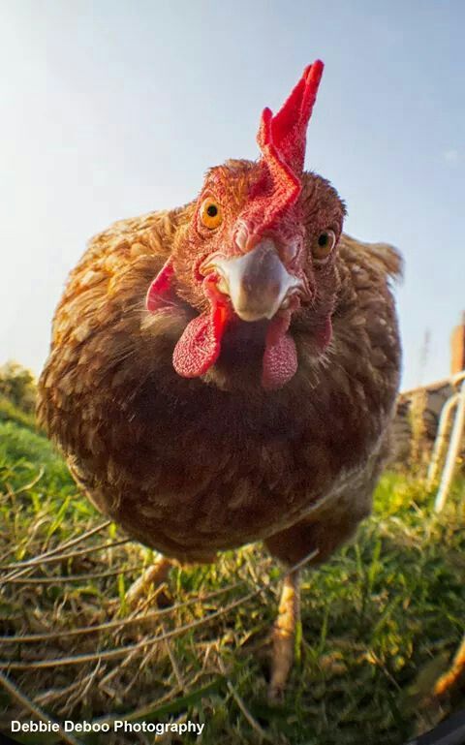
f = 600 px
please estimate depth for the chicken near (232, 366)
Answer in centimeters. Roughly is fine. Somewhere near 30 cm.
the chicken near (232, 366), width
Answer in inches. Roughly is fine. Just about 7 in.
